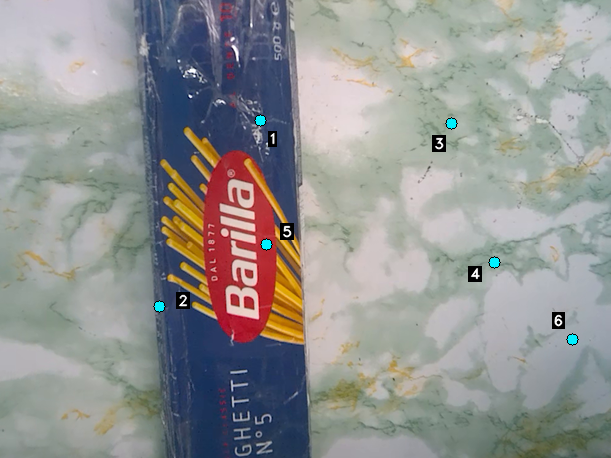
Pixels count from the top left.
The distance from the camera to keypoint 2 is 18.8 cm.
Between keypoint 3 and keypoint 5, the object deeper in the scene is keypoint 3.
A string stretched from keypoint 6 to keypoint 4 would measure 9.3 cm.
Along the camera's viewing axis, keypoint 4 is 28.7 cm out.
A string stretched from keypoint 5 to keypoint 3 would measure 14.3 cm.
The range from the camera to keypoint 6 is 32.5 cm.
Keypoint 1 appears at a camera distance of 17.3 cm.
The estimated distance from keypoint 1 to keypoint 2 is 9.2 cm.
